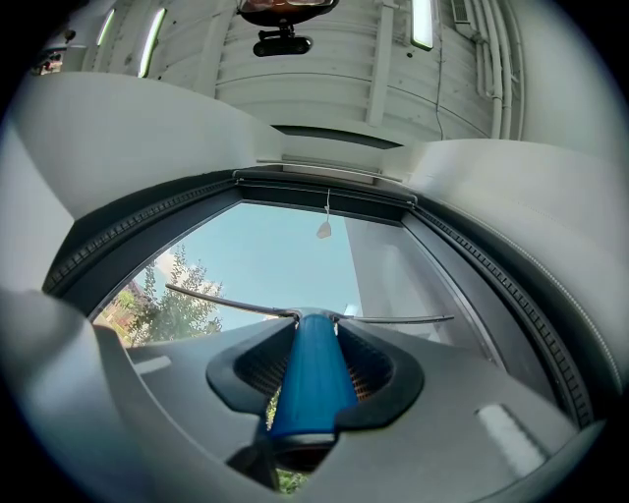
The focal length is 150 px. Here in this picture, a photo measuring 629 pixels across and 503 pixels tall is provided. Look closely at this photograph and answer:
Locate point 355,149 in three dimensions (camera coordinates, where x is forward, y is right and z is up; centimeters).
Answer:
(102.2, 28.8, 76.0)

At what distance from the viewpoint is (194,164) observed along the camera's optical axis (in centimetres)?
31.1

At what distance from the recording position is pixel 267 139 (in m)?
0.718

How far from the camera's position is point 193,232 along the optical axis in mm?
332

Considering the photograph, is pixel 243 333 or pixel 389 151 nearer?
pixel 243 333

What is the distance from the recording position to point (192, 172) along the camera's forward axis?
31.3cm

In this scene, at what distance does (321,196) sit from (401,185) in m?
0.467

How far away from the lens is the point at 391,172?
0.845 metres

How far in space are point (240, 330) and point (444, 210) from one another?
0.540 meters

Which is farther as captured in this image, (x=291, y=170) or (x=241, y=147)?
(x=291, y=170)

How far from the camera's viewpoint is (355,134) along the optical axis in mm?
1043

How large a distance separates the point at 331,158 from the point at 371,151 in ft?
1.050

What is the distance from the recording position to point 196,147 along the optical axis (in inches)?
11.72

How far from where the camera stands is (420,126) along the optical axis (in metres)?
1.042

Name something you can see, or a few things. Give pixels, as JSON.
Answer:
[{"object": "handle", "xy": [309, 378]}, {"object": "blade", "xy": [305, 315]}]

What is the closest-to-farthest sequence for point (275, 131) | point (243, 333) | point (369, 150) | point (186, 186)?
point (243, 333)
point (186, 186)
point (275, 131)
point (369, 150)

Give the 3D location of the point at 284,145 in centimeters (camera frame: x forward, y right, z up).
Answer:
(99.7, -26.0, 77.8)

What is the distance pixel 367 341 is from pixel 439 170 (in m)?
0.630
